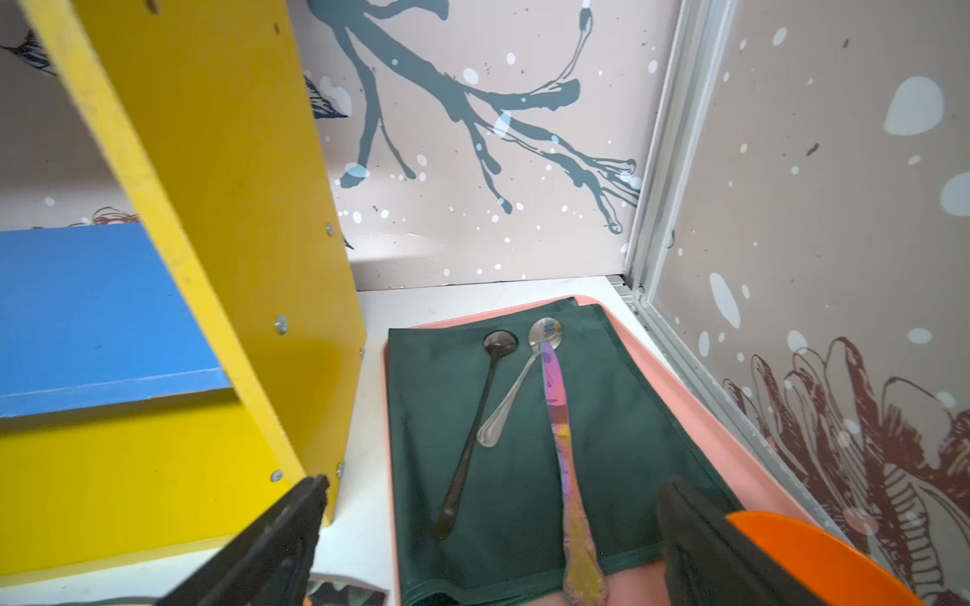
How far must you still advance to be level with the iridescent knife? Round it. 0.05 m
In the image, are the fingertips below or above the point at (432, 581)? Above
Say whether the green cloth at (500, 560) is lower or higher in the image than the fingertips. Lower
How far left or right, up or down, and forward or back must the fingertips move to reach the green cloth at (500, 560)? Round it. 0.01 m right / 0.15 m down / 0.06 m forward
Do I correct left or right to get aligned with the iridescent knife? Right
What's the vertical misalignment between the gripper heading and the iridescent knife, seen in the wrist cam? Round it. 0.14 m down
